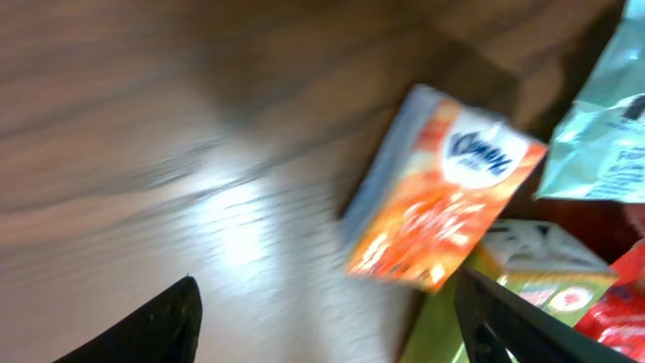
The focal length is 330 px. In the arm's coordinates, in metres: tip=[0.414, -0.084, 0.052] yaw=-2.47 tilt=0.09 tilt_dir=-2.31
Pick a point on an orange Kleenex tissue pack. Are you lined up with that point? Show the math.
Orange Kleenex tissue pack: pixel (456, 160)
Where the gripper would land: (307, 201)
Offset right in the picture ~ 0.051 m
Offset up in the picture ~ 0.029 m
Picture right, in the arm's axes = (cos(yaw), sin(yaw)) = (cos(-2.47), sin(-2.47)) = (-0.783, -0.622)
Picture up, in the arm's axes = (-sin(yaw), cos(yaw)) = (0.622, -0.783)
Move = offset right * picture right + offset up * picture up = 0.051 * (-0.783, -0.622) + 0.029 * (0.622, -0.783) = (-0.022, -0.054) m
Target = tip + move = (0.414, -0.084) + (-0.022, -0.054) = (0.392, -0.138) m
Distance to move = sqrt((-0.022)**2 + (-0.054)**2) = 0.058 m
Lined up (within 0.02 m)? 0.058 >= 0.02, so no
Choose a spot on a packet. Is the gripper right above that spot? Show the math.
Packet: pixel (595, 170)
Where the gripper would land: (307, 201)
Offset right in the picture ~ 0.115 m
Offset up in the picture ~ 0.021 m
Picture right, in the arm's axes = (cos(yaw), sin(yaw)) = (cos(-2.47), sin(-2.47)) = (-0.783, -0.622)
Picture up, in the arm's axes = (-sin(yaw), cos(yaw)) = (0.622, -0.783)
Move = offset right * picture right + offset up * picture up = 0.115 * (-0.783, -0.622) + 0.021 * (0.622, -0.783) = (-0.077, -0.088) m
Target = tip + move = (0.414, -0.084) + (-0.077, -0.088) = (0.337, -0.172) m
Distance to move = sqrt((-0.077)**2 + (-0.088)**2) = 0.117 m
Lined up (within 0.02 m)? 0.117 >= 0.02, so no
